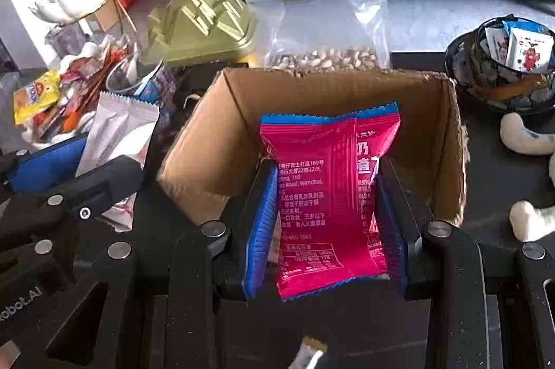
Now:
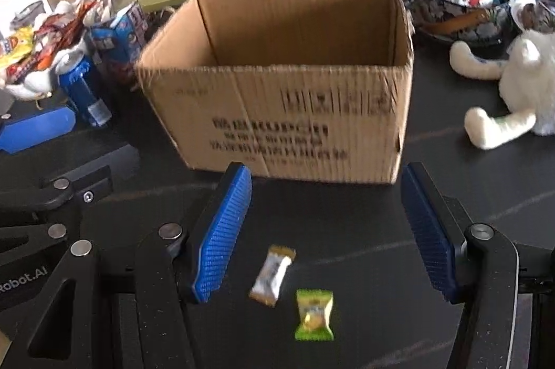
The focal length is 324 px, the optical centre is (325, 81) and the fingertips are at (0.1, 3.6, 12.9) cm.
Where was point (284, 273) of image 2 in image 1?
[315, 364]
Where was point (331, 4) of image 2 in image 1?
[375, 92]
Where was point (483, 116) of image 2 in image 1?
[530, 212]
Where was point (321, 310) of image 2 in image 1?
out of view
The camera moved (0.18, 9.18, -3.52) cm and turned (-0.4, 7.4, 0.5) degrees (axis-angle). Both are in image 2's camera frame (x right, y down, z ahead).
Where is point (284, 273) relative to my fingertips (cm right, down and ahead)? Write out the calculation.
Same point in image 1: (315, 364)
Lens distortion: too large to triangulate
Depth by eye ~ 25.5 cm
Right of the camera ~ -3.8 cm
Down from the camera ~ 17.5 cm
From the fingertips = (right, down, depth) - fingertips = (-3.8, 17.5, 25.5) - (0.1, 3.6, 12.9) = (-3.9, 13.9, 12.6) cm
Between the fingers? no
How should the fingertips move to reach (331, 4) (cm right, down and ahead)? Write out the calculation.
Same point in image 1: (375, 92)
Lens distortion: small
Without the rotation = (375, 92) rotated by (0.4, -7.4, -0.5) degrees = (333, 89)
Shift in y = 89 - 4 = 85 px
Pixels from centre = 89 - 81 = 8 px
Depth = (focal length * move down - pixels from centre * move ahead) / shift = (324 * 9.18 - 8 * (-3.52)) / 85 = (2974.32 - (-28.16)) / 85 = 3002.48 / 85 = 35.3 cm
Right of the camera = (x - centre x) * depth / focal length = (331 - 325) * 35.3 / 324 = 0.7 cm
Down from the camera = (y - centre y) * depth / focal length = (4 - 81) * 35.3 / 324 = -8.4 cm
From the fingertips = (right, down, depth) - fingertips = (0.7, -8.4, 35.3) - (0.1, 3.6, 12.9) = (0.6, -12.0, 22.4) cm
Between the fingers? no
